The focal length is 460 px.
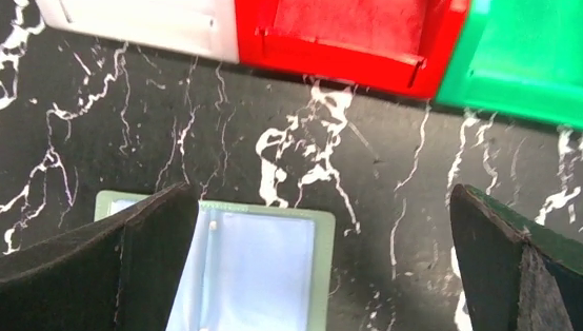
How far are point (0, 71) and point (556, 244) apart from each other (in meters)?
0.36

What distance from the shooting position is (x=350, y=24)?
296 mm

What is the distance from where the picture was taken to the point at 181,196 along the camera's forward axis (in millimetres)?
142

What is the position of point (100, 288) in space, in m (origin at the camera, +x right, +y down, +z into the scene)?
(-0.037, 0.024, 0.096)

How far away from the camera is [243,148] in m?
0.31

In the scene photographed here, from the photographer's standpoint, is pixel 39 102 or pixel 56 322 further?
pixel 39 102

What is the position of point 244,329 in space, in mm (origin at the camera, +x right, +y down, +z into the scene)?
(-30, 108, 313)

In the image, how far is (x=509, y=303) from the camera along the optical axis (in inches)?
3.75

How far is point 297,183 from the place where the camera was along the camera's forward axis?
308 mm

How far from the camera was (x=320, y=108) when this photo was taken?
304mm

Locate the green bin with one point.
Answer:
(549,83)

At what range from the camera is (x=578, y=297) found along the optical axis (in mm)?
67

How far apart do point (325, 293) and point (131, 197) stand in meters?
0.15

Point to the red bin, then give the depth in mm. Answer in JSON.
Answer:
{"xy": [349, 56], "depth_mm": 258}

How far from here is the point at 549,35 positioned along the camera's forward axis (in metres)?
0.28

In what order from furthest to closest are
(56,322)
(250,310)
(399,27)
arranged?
(250,310)
(399,27)
(56,322)

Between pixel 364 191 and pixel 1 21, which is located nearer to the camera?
pixel 364 191

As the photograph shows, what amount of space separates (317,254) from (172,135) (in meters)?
0.13

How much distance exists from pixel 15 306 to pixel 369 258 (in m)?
0.25
